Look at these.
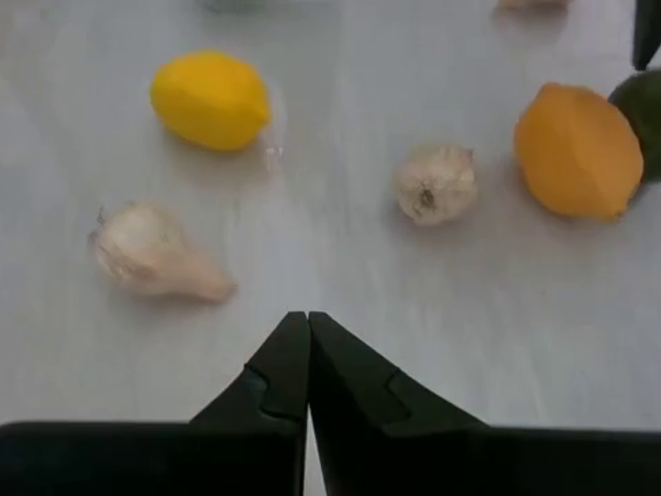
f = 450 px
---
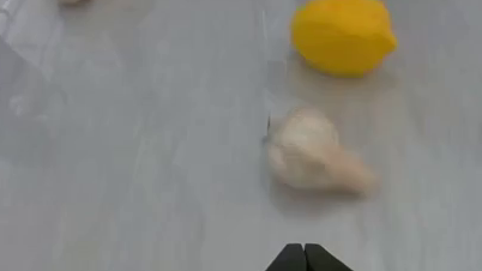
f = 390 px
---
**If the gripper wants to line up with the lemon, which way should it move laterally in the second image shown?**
right

